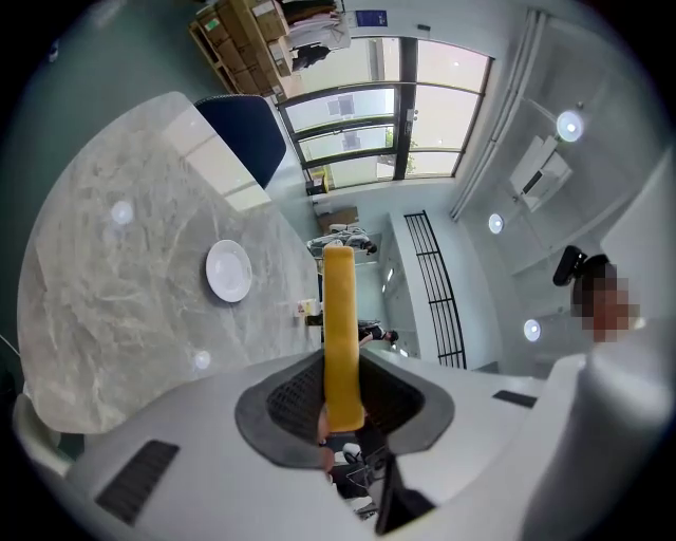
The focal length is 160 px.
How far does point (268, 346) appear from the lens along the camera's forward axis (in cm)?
47.6

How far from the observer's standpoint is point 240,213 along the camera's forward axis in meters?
0.39

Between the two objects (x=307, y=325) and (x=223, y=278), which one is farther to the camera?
(x=307, y=325)

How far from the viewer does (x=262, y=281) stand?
0.49m

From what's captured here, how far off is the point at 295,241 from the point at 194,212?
50.8 centimetres

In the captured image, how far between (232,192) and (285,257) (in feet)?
1.12

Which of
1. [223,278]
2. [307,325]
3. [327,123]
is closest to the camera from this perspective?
[223,278]

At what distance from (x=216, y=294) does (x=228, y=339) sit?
0.12m

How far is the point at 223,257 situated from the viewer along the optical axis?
324mm

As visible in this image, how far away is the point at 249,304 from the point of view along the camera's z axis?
1.370ft

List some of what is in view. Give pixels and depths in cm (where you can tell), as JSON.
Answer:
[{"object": "slice", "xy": [338, 306]}, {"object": "plate", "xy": [229, 272], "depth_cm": 34.1}]

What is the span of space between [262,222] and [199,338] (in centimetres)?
39.4

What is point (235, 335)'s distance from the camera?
0.34m

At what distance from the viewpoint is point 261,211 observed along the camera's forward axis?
1.602 ft

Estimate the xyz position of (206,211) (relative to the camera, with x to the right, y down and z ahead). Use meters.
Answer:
(-0.292, -0.131, 0.280)

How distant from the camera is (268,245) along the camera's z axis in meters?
0.54

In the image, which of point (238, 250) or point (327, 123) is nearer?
point (238, 250)

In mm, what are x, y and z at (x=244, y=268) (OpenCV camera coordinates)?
(-252, -6, 390)
